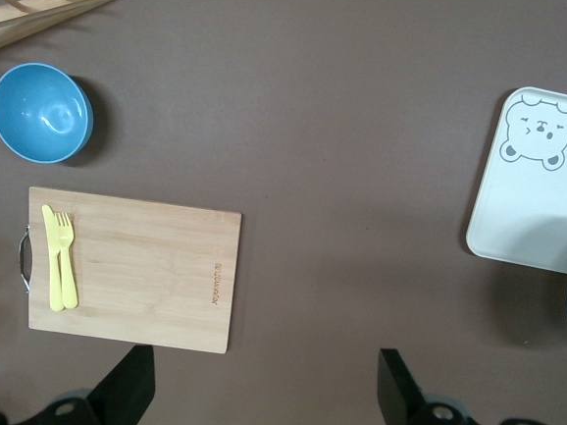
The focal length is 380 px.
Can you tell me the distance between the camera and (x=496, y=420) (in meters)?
0.652

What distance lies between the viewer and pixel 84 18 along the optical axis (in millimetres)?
567

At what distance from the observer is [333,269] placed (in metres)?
0.617

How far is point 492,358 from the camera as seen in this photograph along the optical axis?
2.084ft

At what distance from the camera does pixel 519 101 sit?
571mm

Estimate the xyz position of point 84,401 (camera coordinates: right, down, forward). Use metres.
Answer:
(-0.058, 0.055, 0.108)

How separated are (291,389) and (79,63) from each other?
24.48 inches

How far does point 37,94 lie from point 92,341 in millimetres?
399

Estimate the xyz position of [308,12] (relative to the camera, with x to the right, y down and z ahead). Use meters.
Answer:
(0.037, -0.291, 0.561)

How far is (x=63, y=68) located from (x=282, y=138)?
1.125 ft

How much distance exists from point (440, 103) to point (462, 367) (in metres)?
0.444

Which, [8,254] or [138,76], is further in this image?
[8,254]

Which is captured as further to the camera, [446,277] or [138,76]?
[446,277]

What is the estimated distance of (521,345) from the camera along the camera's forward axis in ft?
2.070

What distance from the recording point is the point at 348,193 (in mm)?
599

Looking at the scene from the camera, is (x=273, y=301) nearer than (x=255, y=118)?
No

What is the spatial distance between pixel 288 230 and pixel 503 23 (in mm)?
443

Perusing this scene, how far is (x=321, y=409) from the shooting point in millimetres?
654

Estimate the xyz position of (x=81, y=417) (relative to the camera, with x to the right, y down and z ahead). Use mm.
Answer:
(-54, 55, 101)

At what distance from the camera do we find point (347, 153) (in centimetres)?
59.0

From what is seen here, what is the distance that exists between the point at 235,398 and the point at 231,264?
0.806 ft
